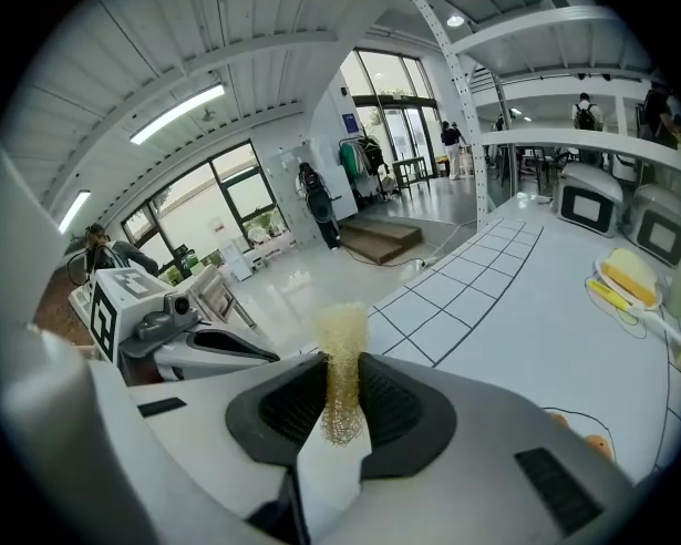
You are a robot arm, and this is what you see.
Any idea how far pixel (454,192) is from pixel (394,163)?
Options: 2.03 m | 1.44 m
1.44 m
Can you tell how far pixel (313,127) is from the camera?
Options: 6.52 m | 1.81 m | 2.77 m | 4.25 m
2.77 m
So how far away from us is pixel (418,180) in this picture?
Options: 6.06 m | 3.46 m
3.46 m
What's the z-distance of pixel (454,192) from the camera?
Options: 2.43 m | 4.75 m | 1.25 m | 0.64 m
2.43 m
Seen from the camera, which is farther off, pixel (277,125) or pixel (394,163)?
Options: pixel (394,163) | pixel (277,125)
pixel (394,163)
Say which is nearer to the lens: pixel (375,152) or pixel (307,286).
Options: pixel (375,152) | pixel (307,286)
pixel (307,286)
